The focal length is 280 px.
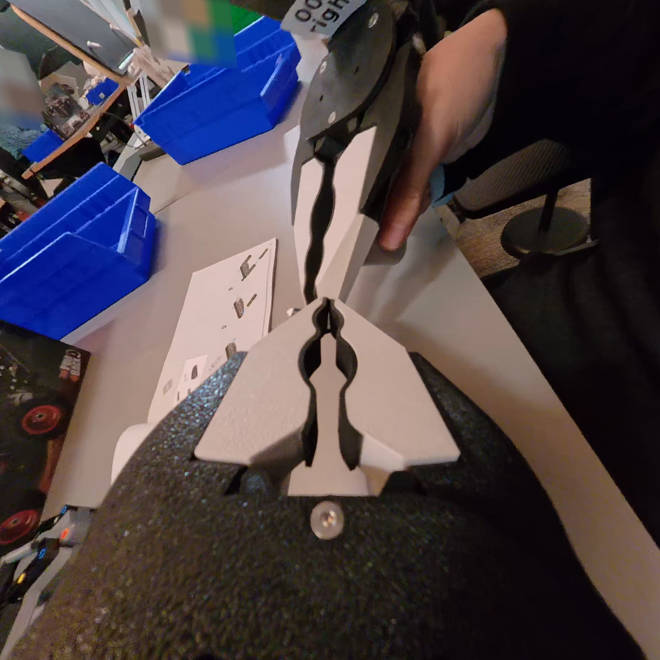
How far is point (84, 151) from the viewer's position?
2.520 meters

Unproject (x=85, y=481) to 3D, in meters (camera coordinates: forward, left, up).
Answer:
(0.258, 0.228, -0.141)

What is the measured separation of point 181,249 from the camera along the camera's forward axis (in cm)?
41.0

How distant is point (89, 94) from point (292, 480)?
4.133m

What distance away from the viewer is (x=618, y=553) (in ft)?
0.369

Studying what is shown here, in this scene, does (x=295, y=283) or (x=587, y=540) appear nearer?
(x=587, y=540)

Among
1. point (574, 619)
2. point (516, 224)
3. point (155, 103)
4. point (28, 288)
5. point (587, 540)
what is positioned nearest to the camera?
point (574, 619)

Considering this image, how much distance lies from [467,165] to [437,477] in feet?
0.713

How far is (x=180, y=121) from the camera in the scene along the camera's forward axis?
0.523 metres

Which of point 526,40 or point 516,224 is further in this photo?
point 516,224

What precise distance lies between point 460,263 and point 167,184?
647 mm

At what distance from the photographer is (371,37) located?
0.132 metres

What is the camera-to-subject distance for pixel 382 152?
12.5 centimetres

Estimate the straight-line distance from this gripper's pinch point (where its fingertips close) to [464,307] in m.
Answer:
0.099

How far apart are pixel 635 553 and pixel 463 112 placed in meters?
0.215

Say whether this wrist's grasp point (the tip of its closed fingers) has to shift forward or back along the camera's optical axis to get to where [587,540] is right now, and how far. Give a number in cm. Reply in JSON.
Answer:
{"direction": "back", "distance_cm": 3.5}

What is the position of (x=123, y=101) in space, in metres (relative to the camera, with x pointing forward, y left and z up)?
(2.876, 2.148, 2.369)

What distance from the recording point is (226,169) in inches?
19.44

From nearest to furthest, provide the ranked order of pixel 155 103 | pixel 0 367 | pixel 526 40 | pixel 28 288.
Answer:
1. pixel 526 40
2. pixel 0 367
3. pixel 28 288
4. pixel 155 103

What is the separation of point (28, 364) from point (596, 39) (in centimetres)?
53.0

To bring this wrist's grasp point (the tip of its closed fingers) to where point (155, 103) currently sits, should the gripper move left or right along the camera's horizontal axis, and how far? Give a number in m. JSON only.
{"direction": "left", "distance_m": 0.366}

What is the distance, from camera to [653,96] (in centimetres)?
15.8

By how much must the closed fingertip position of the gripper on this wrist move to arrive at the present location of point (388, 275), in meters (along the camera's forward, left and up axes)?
(0.077, -0.049, 0.031)

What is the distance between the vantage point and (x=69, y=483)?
26.6cm

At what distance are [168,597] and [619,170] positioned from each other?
314 mm

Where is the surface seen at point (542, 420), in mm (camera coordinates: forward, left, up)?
(143, -110, -47)

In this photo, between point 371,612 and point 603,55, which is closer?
point 371,612
